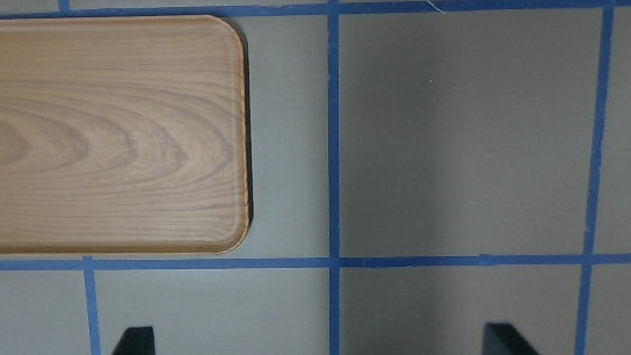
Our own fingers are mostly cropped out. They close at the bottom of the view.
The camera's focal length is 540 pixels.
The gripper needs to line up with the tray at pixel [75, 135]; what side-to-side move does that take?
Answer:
Left 20.1 cm.
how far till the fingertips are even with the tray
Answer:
35.1 cm.
